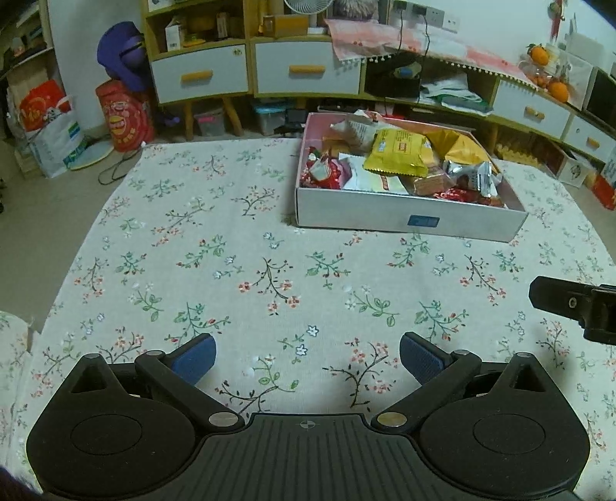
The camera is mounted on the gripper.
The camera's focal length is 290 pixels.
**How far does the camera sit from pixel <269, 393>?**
About 18.6 cm

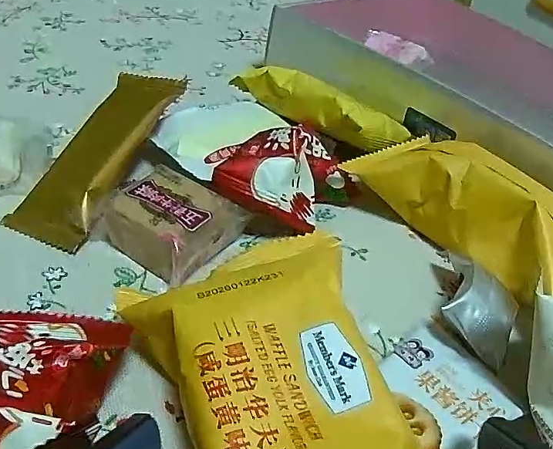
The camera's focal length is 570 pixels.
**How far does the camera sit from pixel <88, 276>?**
About 20.7 cm

